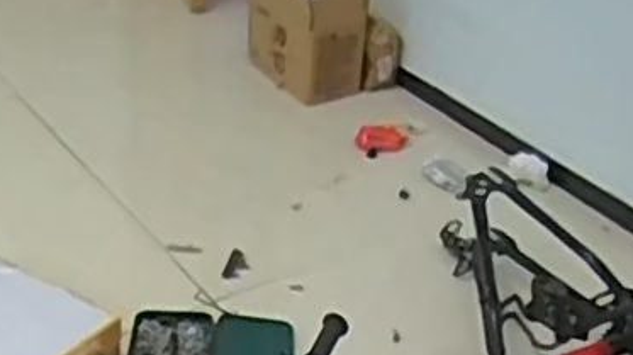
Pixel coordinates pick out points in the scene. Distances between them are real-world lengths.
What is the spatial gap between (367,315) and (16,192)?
70.4 cm

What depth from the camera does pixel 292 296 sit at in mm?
1589

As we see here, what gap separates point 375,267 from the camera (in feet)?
5.734

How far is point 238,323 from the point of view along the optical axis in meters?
1.535

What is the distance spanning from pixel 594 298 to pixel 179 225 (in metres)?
0.729

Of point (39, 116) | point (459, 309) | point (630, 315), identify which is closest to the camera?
point (630, 315)

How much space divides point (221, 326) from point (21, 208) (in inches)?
21.49

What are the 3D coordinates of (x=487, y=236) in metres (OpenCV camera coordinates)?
(0.270, 0.094, 1.555)

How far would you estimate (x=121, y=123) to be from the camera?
2.095 metres

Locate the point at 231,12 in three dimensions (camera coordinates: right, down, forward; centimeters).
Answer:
(-21.5, -42.0, 258.2)

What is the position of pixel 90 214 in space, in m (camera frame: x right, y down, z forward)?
(-0.411, 0.069, 1.843)

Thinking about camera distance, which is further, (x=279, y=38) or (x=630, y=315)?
(x=279, y=38)

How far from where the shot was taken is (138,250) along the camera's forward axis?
1759 mm

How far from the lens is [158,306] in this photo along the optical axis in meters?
1.611

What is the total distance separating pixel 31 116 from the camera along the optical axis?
6.784ft

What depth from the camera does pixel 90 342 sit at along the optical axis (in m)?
1.410

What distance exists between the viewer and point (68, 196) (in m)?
1.891

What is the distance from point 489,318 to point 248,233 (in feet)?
1.665

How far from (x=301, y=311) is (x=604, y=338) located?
0.466m

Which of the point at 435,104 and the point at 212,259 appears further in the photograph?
the point at 435,104

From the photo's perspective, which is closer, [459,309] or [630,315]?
[630,315]

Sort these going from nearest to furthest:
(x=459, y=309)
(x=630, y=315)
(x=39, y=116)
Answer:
(x=630, y=315)
(x=459, y=309)
(x=39, y=116)

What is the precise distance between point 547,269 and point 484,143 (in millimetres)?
500
